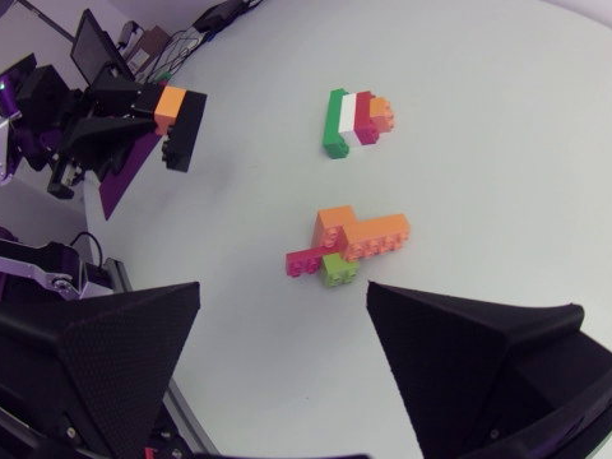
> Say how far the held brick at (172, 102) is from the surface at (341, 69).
0.314 m
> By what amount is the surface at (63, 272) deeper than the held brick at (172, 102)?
0.160 m
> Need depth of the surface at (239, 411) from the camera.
0.284 m
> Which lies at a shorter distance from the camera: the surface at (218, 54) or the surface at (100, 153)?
the surface at (100, 153)
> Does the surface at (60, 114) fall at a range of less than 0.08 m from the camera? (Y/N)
N
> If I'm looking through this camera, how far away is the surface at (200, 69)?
0.717 m
